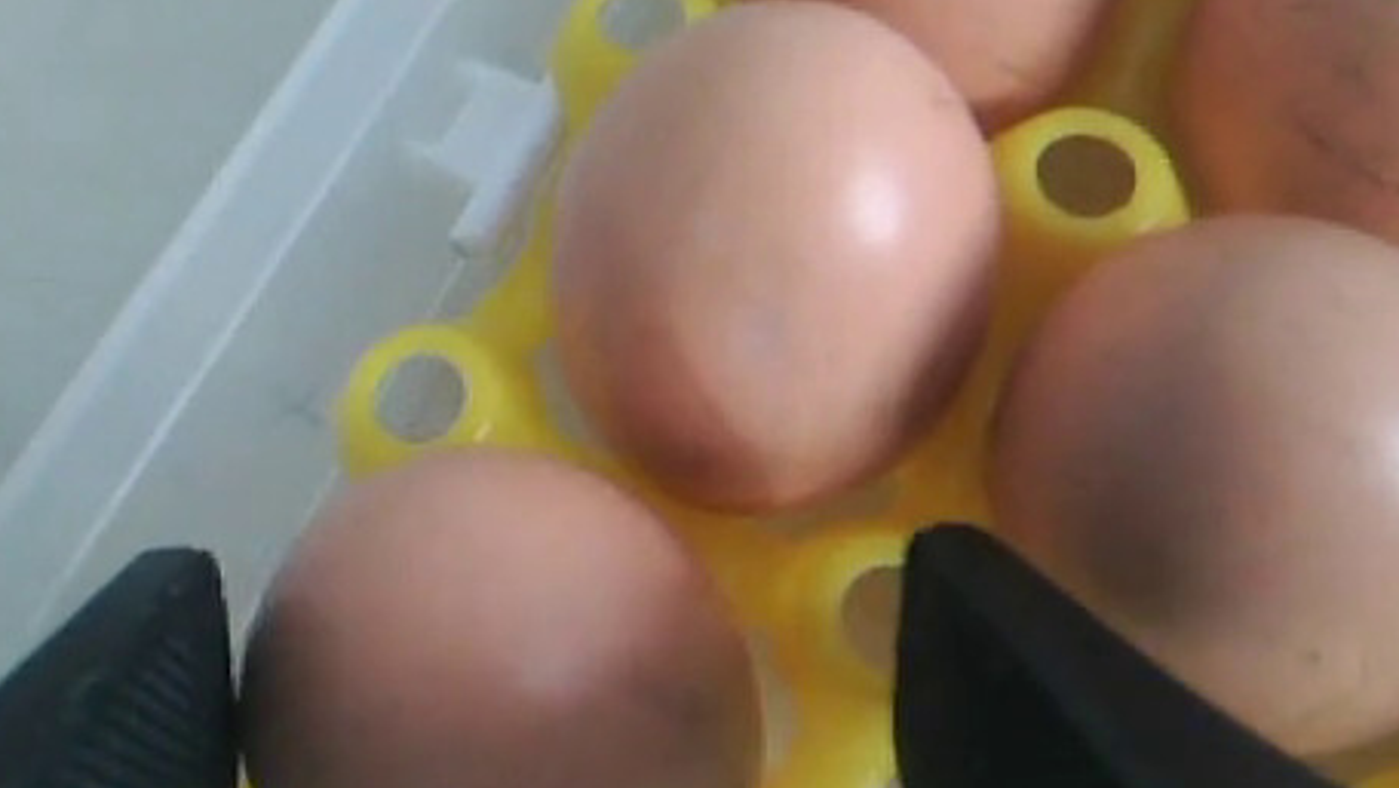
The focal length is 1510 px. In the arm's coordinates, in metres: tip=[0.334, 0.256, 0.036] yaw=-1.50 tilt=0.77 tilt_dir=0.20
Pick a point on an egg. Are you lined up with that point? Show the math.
Egg: pixel (501, 715)
Where the gripper would land if lowered vertically: (560, 653)
Offset right in the image ≈ -0.003 m
Offset up in the image ≈ -0.005 m
Image right, in the arm's axes = (cos(yaw), sin(yaw)) = (cos(-1.50), sin(-1.50)) = (0.071, -0.997)
Image up, in the arm's axes = (-sin(yaw), cos(yaw)) = (0.997, 0.071)
Move = offset right * image right + offset up * image up = -0.003 * (0.071, -0.997) + (-0.005) * (0.997, 0.071) = (-0.005, 0.003) m
New position = tip + move = (0.334, 0.256) + (-0.005, 0.003) = (0.329, 0.259) m
Length of the move = sqrt((-0.005)^2 + 0.003^2) = 0.006 m
Lined up (within 0.02 m)? 0.006 < 0.02, so yes
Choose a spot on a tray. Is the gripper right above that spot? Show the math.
Tray: pixel (409, 397)
Where the gripper would land if lowered vertically: (560, 653)
Offset right in the image ≈ -0.018 m
Offset up in the image ≈ 0.029 m
Image right, in the arm's axes = (cos(yaw), sin(yaw)) = (cos(-1.50), sin(-1.50)) = (0.071, -0.997)
Image up, in the arm's axes = (-sin(yaw), cos(yaw)) = (0.997, 0.071)
Move = offset right * image right + offset up * image up = -0.018 * (0.071, -0.997) + 0.029 * (0.997, 0.071) = (0.028, 0.020) m
New position = tip + move = (0.334, 0.256) + (0.028, 0.020) = (0.362, 0.276) m
Length of the move = sqrt(0.028^2 + 0.020^2) = 0.034 m
Lined up (within 0.02 m)? 0.034 >= 0.02, so no
